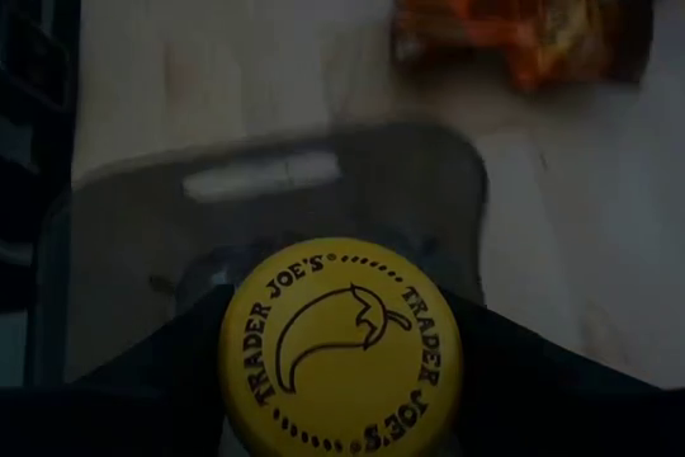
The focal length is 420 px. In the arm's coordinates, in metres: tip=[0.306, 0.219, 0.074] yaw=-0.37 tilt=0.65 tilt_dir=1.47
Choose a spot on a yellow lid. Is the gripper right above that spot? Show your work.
Yellow lid: pixel (340, 367)
Where the gripper would land: (337, 301)
Offset right in the image ~ 0.004 m
Offset up in the image ~ -0.015 m
Image right, in the arm's axes = (cos(yaw), sin(yaw)) = (cos(-0.37), sin(-0.37)) = (0.932, -0.362)
Image up, in the arm's axes = (-sin(yaw), cos(yaw)) = (0.362, 0.932)
Move = offset right * image right + offset up * image up = 0.004 * (0.932, -0.362) + (-0.015) * (0.362, 0.932) = (-0.002, -0.015) m
New position = tip + move = (0.306, 0.219) + (-0.002, -0.015) = (0.304, 0.204) m
Distance to move = sqrt((-0.002)**2 + (-0.015)**2) = 0.015 m
Lined up (within 0.02 m)? 0.015 < 0.02, so yes
